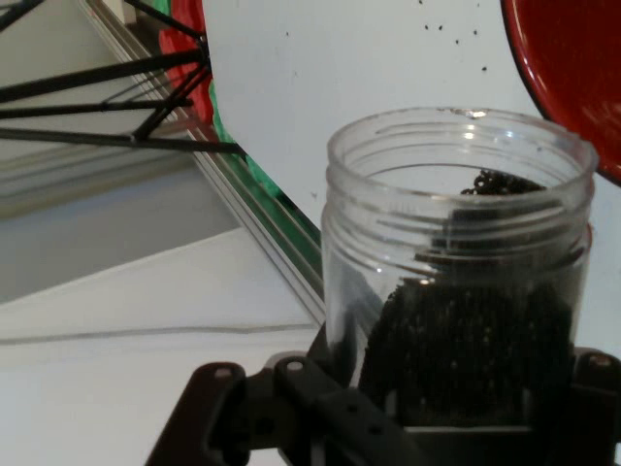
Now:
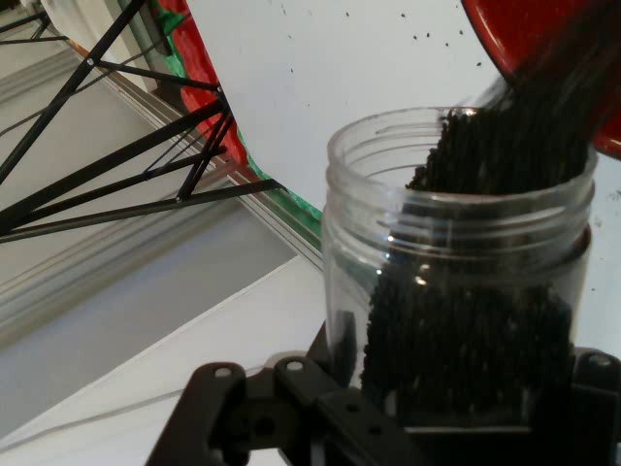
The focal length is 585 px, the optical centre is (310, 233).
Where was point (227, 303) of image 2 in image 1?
[158, 257]
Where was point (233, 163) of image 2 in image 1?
[196, 119]
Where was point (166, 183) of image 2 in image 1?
[121, 121]
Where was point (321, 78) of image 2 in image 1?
[316, 48]
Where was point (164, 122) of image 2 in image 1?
[131, 58]
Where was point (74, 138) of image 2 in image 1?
[33, 51]
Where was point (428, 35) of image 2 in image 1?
[440, 28]
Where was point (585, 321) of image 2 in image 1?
hidden
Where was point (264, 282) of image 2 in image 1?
[201, 246]
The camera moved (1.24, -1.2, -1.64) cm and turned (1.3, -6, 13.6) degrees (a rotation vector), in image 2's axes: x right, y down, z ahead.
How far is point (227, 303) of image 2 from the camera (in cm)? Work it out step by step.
In image 1: (158, 257)
Lens distortion: small
With the camera's turn undone = (158, 257) rotated by (-1.3, 6, -13.6) degrees = (232, 297)
Disparity in y = 297 − 303 = -6 px, too small to triangulate
Depth ≈ 97.5 cm
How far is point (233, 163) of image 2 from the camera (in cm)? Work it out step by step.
In image 1: (196, 119)
Lens distortion: small
With the camera's turn undone = (196, 119) rotated by (-1.3, 6, -13.6) degrees = (237, 157)
Disparity in y = 157 − 163 = -6 px, too small to triangulate
Depth ≈ 120.2 cm
